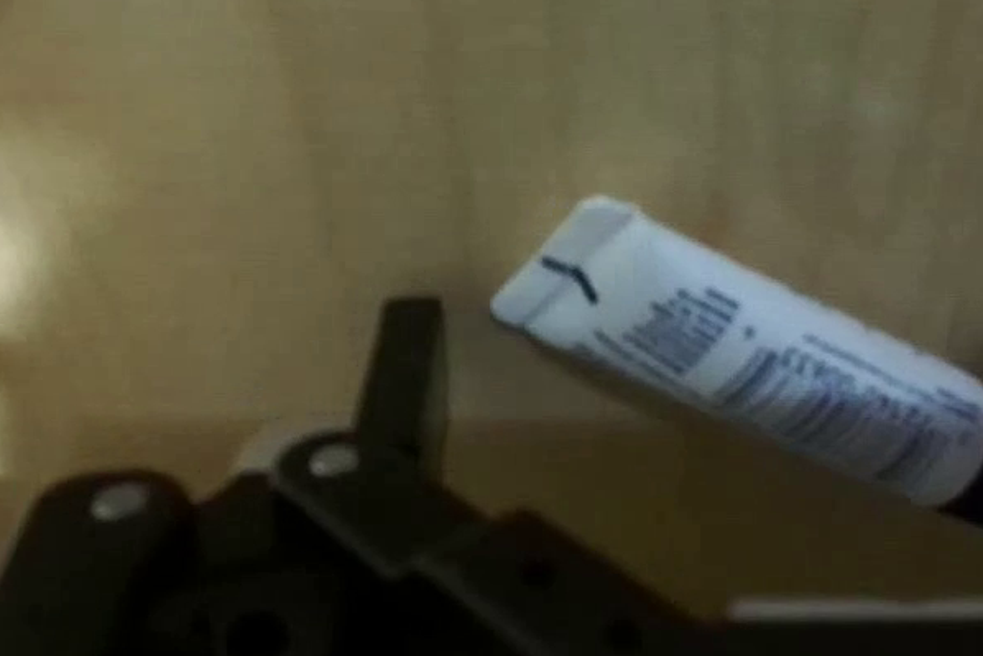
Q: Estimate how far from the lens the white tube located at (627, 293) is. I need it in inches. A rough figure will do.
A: Roughly 6 in.
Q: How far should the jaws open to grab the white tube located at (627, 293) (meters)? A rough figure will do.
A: Roughly 0.02 m.
